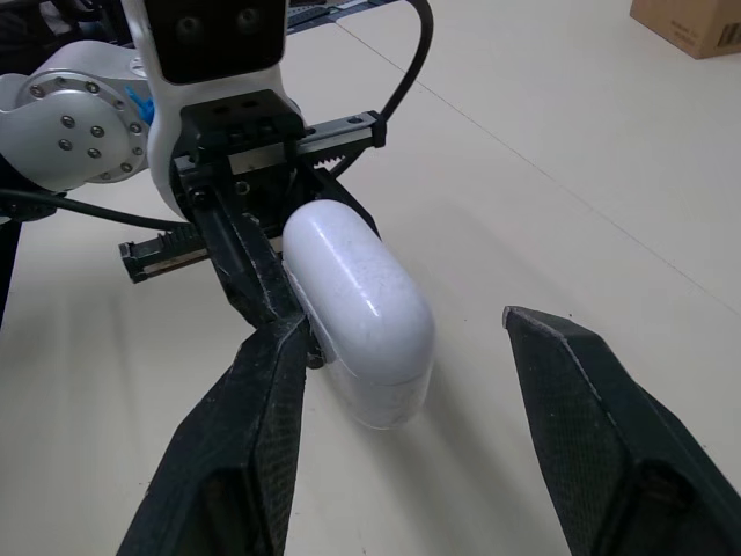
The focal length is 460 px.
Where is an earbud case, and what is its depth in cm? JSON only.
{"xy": [360, 306], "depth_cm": 8.6}
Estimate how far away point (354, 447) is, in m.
0.213
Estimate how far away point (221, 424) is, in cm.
6.4
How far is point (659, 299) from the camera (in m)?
0.251
